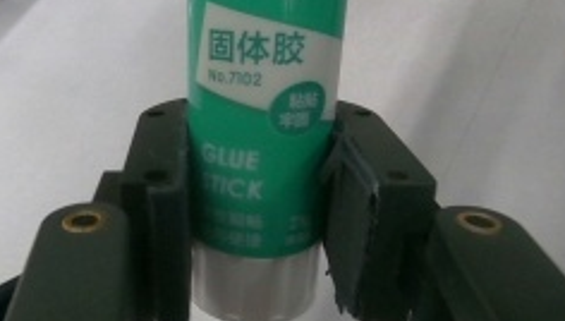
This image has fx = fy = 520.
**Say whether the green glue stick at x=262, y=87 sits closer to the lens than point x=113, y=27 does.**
Yes.

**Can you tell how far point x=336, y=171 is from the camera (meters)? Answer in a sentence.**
In camera coordinates, point x=336, y=171 has a depth of 0.103 m.

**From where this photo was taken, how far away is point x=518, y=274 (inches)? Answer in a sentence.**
From where the picture was taken, point x=518, y=274 is about 2.8 in away.

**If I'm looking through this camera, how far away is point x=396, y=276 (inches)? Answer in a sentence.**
Point x=396, y=276 is at a depth of 3.5 in.

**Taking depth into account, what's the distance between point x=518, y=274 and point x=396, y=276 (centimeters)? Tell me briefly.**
Straight-line distance, point x=518, y=274 to point x=396, y=276: 2.1 cm.

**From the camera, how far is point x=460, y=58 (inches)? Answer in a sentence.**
The camera sees point x=460, y=58 at a depth of 7.9 in.

